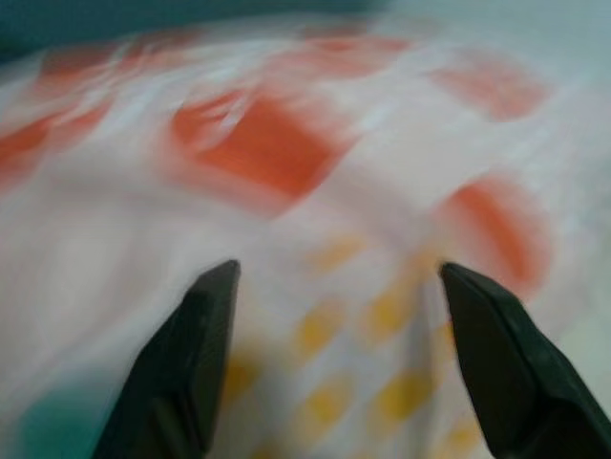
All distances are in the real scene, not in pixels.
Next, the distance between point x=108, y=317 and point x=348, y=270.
About 2.8 inches.
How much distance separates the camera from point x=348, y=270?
About 4.9 inches.
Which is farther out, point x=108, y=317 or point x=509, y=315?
Point x=108, y=317.
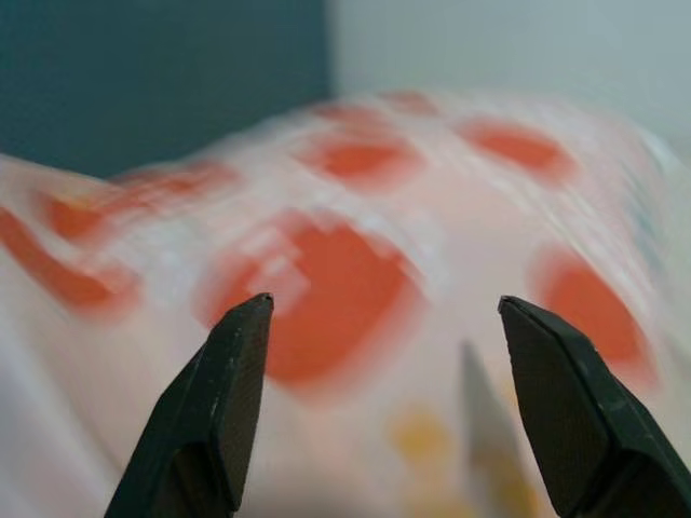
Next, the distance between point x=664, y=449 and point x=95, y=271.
About 6.9 inches.
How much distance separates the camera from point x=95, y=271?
About 6.5 inches.
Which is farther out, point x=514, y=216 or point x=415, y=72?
Point x=415, y=72.
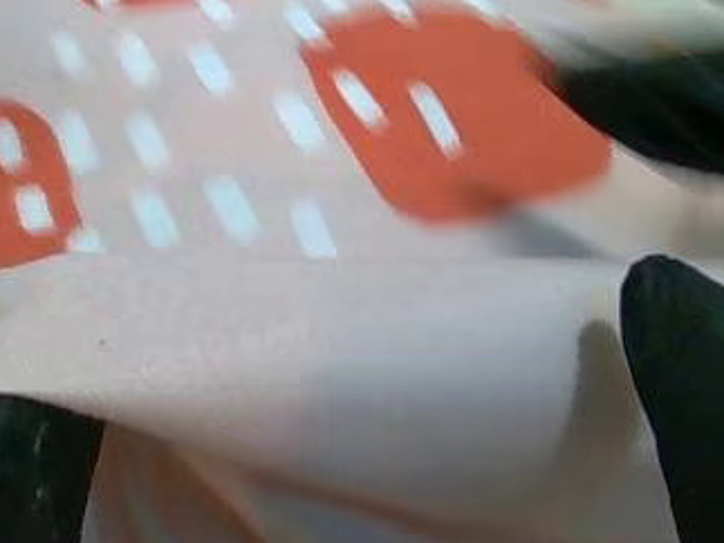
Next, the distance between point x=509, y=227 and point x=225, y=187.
About 2.2 inches.
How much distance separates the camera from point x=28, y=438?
About 3.1 inches.
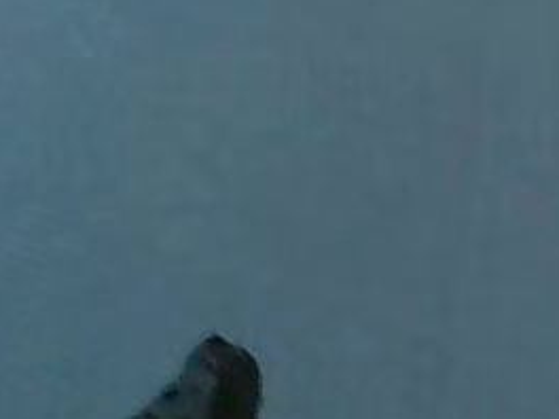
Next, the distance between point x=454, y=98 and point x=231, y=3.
About 3.4 inches.
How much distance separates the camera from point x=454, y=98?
About 12.2 inches.
